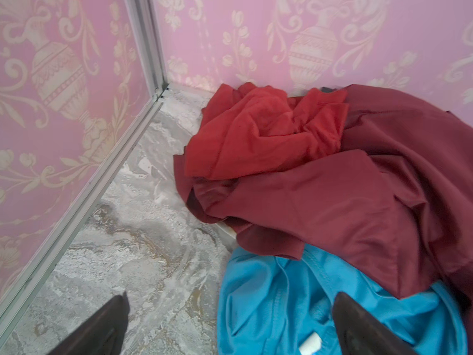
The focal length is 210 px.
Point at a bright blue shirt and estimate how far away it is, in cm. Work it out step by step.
Location: (284, 312)
Edge pixels: (218, 309), (458, 309)
Apparent size = 458 - 218 = 240 px
Real size ≈ 26.6 cm
Distance from the camera = focal length * real size / apparent size = 210 * 26.6 / 240 = 23.3 cm
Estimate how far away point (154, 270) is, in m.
0.284
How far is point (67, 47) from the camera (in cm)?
29.2
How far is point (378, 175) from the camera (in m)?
0.238
